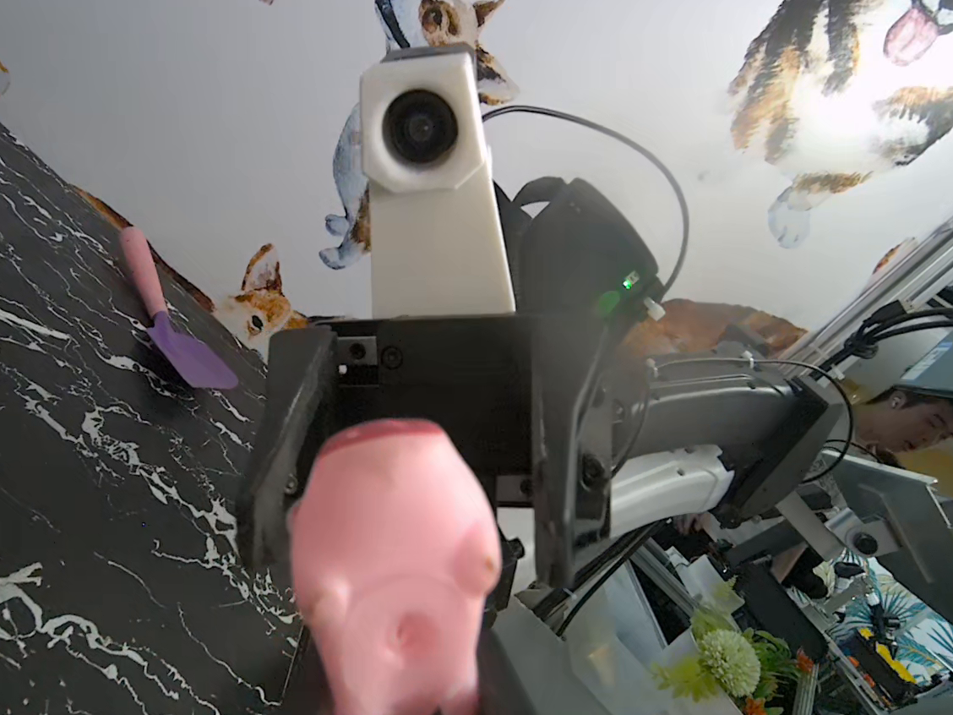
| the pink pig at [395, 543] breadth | 25 millimetres |
